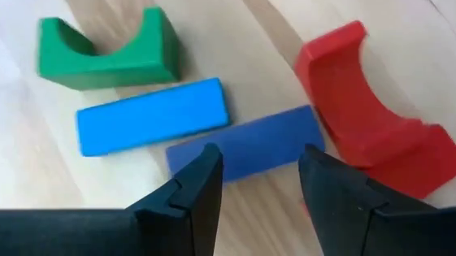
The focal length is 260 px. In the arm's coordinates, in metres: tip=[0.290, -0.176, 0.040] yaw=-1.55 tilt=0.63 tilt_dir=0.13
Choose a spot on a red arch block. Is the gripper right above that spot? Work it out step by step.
Red arch block: at (371, 117)
Where the gripper would land: (260, 161)
Error right in the picture ~ 0.054 m
Error up in the picture ~ 0.021 m
Picture right, in the arm's axes = (cos(yaw), sin(yaw)) = (cos(-1.55), sin(-1.55)) = (0.021, -1.000)
Picture up, in the arm's axes = (-sin(yaw), cos(yaw)) = (1.000, 0.021)
Move = error right * picture right + error up * picture up = 0.054 * (0.021, -1.000) + 0.021 * (1.000, 0.021) = (0.022, -0.054) m
Goal = tip + move = (0.290, -0.176) + (0.022, -0.054) = (0.312, -0.230) m
Distance to move = sqrt(0.022**2 + (-0.054)**2) = 0.058 m
Lined up (within 0.02 m)? 0.058 >= 0.02, so no
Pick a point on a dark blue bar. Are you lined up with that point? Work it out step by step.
Dark blue bar: at (245, 148)
Where the gripper would land: (260, 161)
Error right in the picture ~ -0.006 m
Error up in the picture ~ 0.007 m
Picture right, in the arm's axes = (cos(yaw), sin(yaw)) = (cos(-1.55), sin(-1.55)) = (0.021, -1.000)
Picture up, in the arm's axes = (-sin(yaw), cos(yaw)) = (1.000, 0.021)
Move = error right * picture right + error up * picture up = -0.006 * (0.021, -1.000) + 0.007 * (1.000, 0.021) = (0.007, 0.006) m
Goal = tip + move = (0.290, -0.176) + (0.007, 0.006) = (0.297, -0.170) m
Distance to move = sqrt(0.007**2 + 0.006**2) = 0.009 m
Lined up (within 0.02 m)? 0.009 < 0.02, so yes
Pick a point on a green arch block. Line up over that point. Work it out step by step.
Green arch block: at (111, 69)
Where the gripper would land: (260, 161)
Error right in the picture ~ -0.067 m
Error up in the picture ~ 0.041 m
Picture right, in the arm's axes = (cos(yaw), sin(yaw)) = (cos(-1.55), sin(-1.55)) = (0.021, -1.000)
Picture up, in the arm's axes = (-sin(yaw), cos(yaw)) = (1.000, 0.021)
Move = error right * picture right + error up * picture up = -0.067 * (0.021, -1.000) + 0.041 * (1.000, 0.021) = (0.040, 0.068) m
Goal = tip + move = (0.290, -0.176) + (0.040, 0.068) = (0.330, -0.108) m
Distance to move = sqrt(0.040**2 + 0.068**2) = 0.079 m
Lined up to begin with (within 0.02 m)? 0.079 >= 0.02, so no
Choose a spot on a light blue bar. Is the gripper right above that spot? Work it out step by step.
Light blue bar: at (151, 115)
Where the gripper would land: (260, 161)
Error right in the picture ~ -0.053 m
Error up in the picture ~ 0.023 m
Picture right, in the arm's axes = (cos(yaw), sin(yaw)) = (cos(-1.55), sin(-1.55)) = (0.021, -1.000)
Picture up, in the arm's axes = (-sin(yaw), cos(yaw)) = (1.000, 0.021)
Move = error right * picture right + error up * picture up = -0.053 * (0.021, -1.000) + 0.023 * (1.000, 0.021) = (0.022, 0.053) m
Goal = tip + move = (0.290, -0.176) + (0.022, 0.053) = (0.312, -0.123) m
Distance to move = sqrt(0.022**2 + 0.053**2) = 0.057 m
Lined up (within 0.02 m)? 0.057 >= 0.02, so no
